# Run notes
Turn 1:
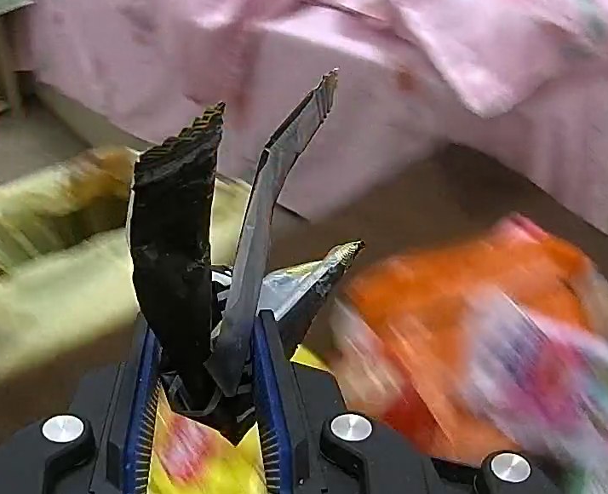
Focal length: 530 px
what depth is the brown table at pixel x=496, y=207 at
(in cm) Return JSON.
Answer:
{"value_cm": 43.0}
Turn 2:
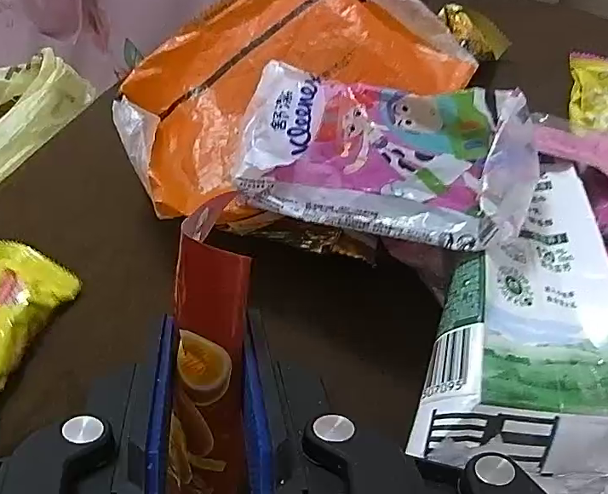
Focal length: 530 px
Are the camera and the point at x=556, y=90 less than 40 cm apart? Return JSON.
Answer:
{"value": true}
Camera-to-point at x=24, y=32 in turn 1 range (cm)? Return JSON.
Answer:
{"value_cm": 151.4}
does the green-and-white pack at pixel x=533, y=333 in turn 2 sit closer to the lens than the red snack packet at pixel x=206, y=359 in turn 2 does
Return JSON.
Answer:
{"value": false}
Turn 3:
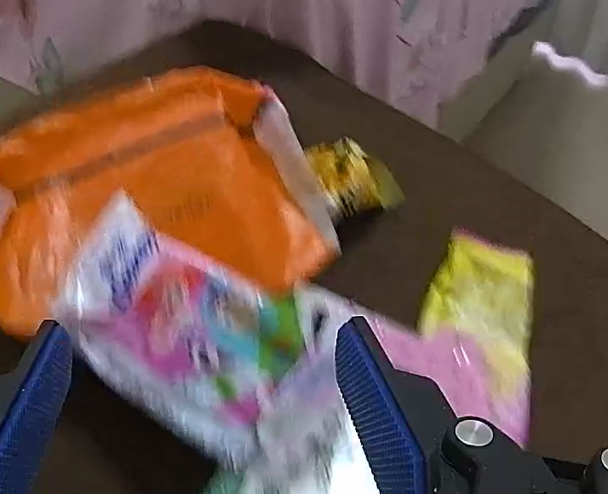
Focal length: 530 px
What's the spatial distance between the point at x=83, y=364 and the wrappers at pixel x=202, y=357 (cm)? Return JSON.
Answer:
{"value_cm": 8.0}
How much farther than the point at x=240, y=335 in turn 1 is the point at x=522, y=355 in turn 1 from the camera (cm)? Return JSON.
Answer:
{"value_cm": 11.6}
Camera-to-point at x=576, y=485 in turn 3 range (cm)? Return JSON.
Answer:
{"value_cm": 7.8}
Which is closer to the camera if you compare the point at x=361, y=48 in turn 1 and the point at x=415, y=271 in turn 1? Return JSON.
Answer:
{"value": "point at x=415, y=271 in turn 1"}
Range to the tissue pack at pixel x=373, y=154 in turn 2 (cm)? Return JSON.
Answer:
{"value_cm": 16.7}
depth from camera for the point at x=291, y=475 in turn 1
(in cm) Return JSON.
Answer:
{"value_cm": 7.7}
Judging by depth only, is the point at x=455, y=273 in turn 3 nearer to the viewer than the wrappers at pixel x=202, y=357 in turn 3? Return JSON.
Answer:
{"value": false}
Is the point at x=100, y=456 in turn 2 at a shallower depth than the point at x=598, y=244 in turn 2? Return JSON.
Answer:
{"value": true}
